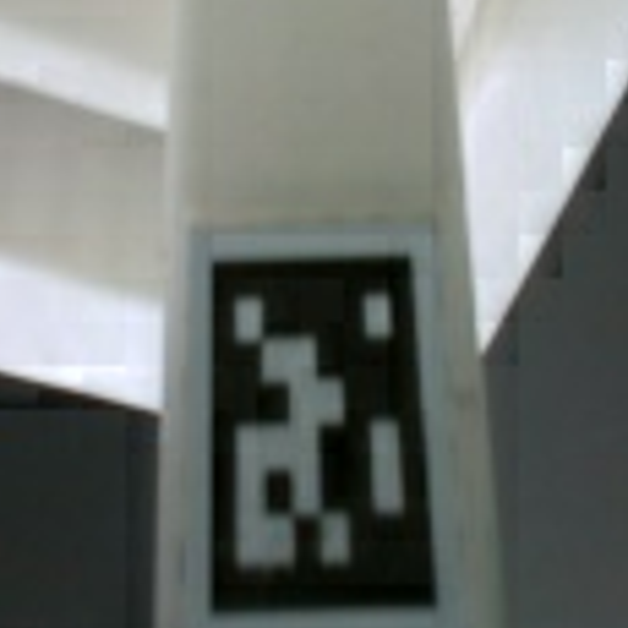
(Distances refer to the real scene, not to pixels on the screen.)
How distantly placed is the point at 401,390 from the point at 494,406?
0.15 meters

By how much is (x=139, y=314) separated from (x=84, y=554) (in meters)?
0.12

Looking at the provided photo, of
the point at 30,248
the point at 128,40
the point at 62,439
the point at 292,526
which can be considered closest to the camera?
the point at 292,526

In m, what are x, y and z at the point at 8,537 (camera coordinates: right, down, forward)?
(-0.088, 0.036, 0.245)

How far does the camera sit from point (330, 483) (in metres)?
0.07

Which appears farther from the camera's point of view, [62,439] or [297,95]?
[62,439]

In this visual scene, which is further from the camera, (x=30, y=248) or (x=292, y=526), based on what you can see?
(x=30, y=248)

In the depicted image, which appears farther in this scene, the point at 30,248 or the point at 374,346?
the point at 30,248

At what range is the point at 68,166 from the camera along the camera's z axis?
149mm

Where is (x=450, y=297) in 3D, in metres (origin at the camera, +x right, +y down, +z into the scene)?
(0.012, -0.001, 0.076)

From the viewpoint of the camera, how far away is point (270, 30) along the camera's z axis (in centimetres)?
7.9

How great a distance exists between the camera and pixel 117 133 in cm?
15.4

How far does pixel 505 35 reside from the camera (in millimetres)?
123

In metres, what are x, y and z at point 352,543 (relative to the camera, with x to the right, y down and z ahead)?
(0.003, 0.010, 0.070)

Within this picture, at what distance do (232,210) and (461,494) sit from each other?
0.02 metres

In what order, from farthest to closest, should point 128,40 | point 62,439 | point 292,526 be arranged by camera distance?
point 62,439, point 128,40, point 292,526

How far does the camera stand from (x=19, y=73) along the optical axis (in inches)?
4.74

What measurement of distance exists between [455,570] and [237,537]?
0.058 feet

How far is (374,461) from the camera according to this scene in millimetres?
72

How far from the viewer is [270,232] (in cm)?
7.5

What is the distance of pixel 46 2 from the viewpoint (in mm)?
120
